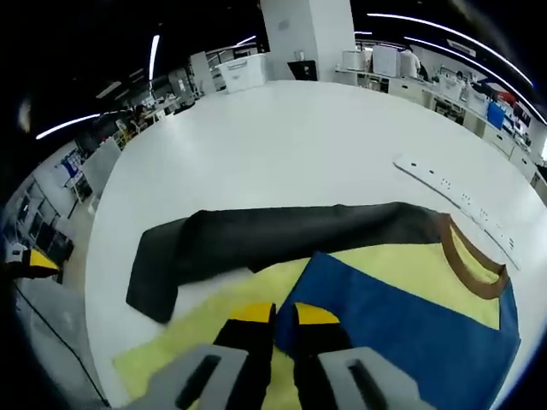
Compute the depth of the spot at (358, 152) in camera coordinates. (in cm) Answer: 25.7 centimeters
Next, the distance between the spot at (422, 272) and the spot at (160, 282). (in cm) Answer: 26.5 centimeters
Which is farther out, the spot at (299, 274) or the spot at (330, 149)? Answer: the spot at (330, 149)
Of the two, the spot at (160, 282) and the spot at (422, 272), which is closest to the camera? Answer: the spot at (422, 272)
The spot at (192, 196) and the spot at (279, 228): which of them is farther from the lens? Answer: the spot at (192, 196)
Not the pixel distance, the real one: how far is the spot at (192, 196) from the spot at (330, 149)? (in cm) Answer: 23.0 centimeters
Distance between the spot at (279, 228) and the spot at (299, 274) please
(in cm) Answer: 5.0 centimeters
